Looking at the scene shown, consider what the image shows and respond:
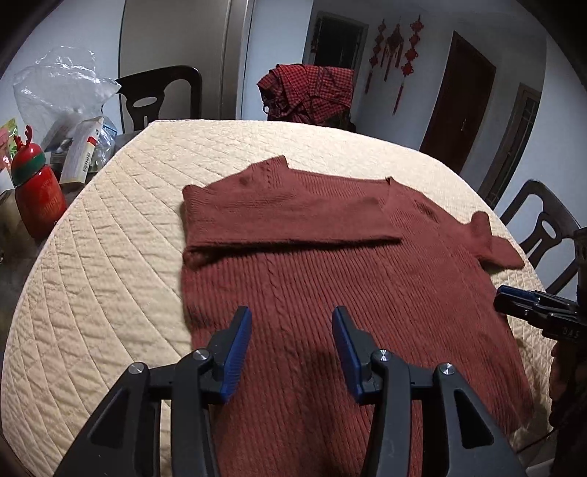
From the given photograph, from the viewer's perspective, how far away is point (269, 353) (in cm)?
12.8

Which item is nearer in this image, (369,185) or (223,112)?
(369,185)

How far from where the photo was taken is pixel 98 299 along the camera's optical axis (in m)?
0.14

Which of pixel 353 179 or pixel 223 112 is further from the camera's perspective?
pixel 223 112

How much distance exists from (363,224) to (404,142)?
250.0cm

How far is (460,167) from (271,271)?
3.17 m

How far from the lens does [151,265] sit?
6.70 inches

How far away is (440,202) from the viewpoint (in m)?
0.34

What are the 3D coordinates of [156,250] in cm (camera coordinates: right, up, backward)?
(-12.3, 0.2, -18.3)

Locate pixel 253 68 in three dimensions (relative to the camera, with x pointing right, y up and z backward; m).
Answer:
(-0.275, 1.386, -1.275)

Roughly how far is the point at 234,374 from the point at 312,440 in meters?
0.07

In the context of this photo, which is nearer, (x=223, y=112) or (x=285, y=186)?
(x=285, y=186)

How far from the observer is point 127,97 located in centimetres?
45.0

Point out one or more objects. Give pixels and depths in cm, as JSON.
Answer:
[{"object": "cream quilted tablecloth", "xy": [110, 275], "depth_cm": 15.4}, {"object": "rust-red knitted sweater", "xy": [331, 279], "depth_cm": 18.0}, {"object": "tabletop", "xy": [110, 226], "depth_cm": 19.2}]

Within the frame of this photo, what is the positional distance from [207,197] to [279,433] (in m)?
0.21

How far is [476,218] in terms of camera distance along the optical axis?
25.3cm

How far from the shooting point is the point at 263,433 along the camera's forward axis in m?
0.09

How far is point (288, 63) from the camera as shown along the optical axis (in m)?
1.31
